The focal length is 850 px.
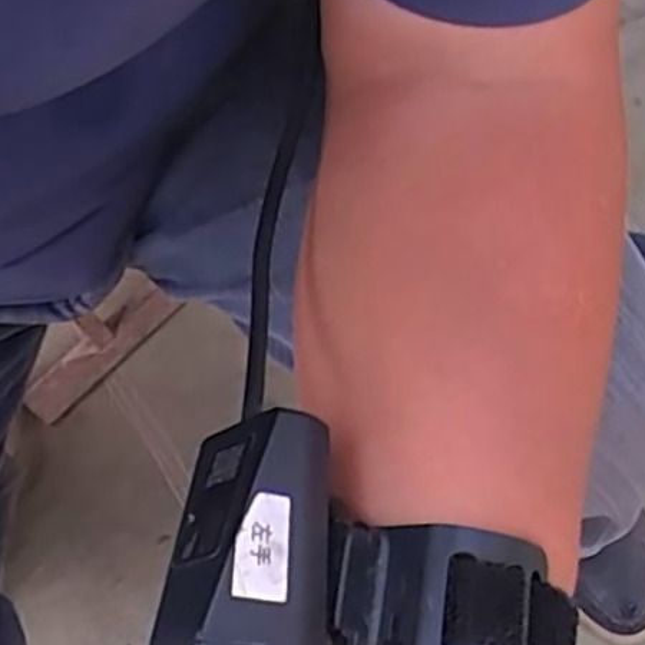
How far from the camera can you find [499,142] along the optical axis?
23.3cm

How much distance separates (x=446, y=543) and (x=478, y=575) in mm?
11

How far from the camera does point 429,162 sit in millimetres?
235

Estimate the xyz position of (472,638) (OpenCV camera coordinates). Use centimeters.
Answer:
(3.3, 7.0, 18.3)

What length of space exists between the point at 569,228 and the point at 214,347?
63.6 centimetres

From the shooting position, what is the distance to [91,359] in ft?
2.706

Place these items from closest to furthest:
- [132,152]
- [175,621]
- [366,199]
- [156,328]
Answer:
[175,621] → [366,199] → [132,152] → [156,328]

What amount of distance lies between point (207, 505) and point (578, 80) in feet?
0.514

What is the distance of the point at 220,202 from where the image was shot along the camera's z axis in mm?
378

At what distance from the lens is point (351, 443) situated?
0.222 metres

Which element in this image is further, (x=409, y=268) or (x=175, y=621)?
(x=409, y=268)

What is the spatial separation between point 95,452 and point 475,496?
0.661m

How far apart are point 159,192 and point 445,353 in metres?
0.231

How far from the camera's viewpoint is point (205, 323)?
2.792ft

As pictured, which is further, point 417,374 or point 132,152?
point 132,152

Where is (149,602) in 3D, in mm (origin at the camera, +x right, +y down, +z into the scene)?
(-151, 246, 748)

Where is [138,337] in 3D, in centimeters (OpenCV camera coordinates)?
(-17.8, 1.5, 84.6)

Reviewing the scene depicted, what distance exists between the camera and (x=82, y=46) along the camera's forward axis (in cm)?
22.0

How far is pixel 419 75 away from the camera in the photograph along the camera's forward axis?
0.237 meters

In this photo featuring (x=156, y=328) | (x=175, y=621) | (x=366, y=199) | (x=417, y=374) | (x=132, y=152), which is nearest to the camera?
(x=175, y=621)

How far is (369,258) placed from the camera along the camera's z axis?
9.19 inches

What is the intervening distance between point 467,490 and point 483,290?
5.3 cm

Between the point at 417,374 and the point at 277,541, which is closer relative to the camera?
the point at 277,541
